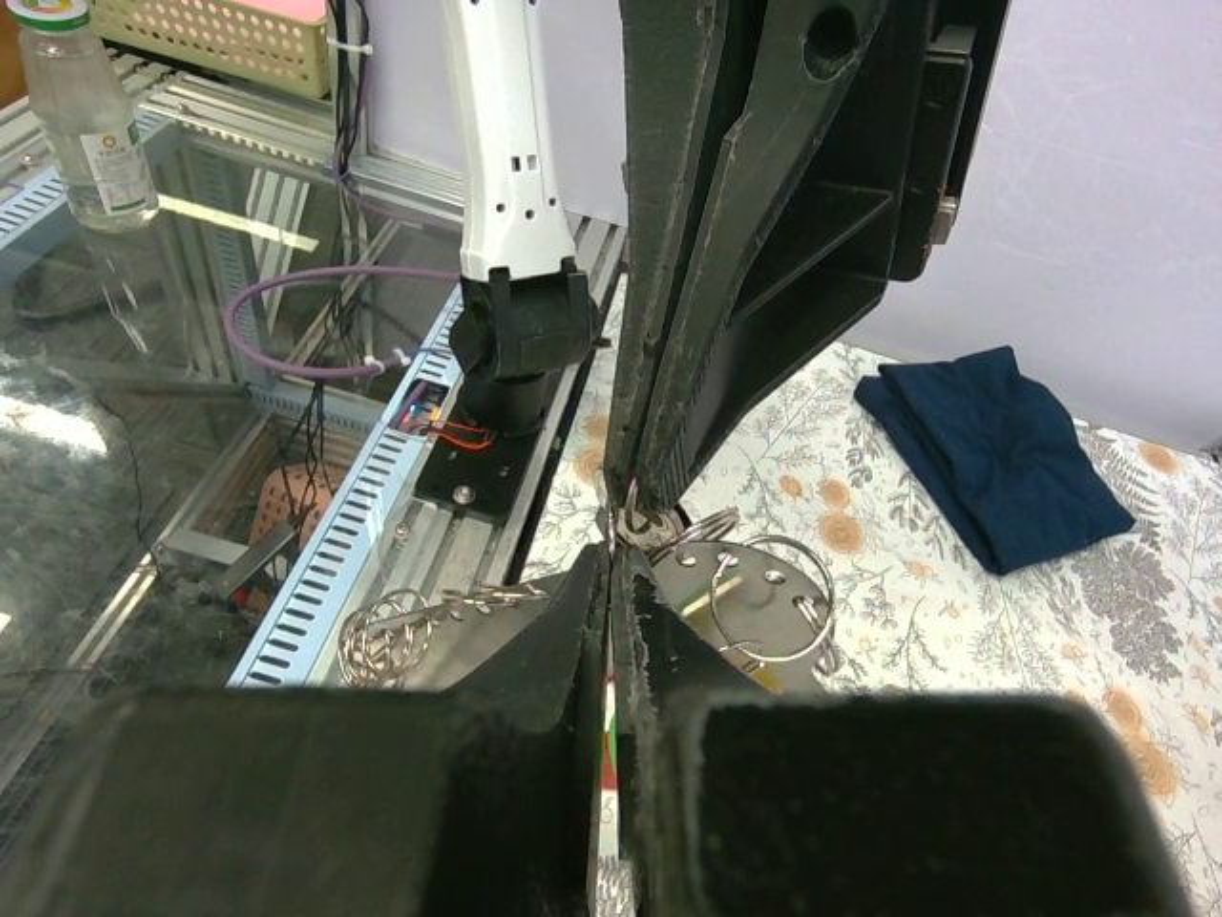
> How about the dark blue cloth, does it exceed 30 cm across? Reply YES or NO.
NO
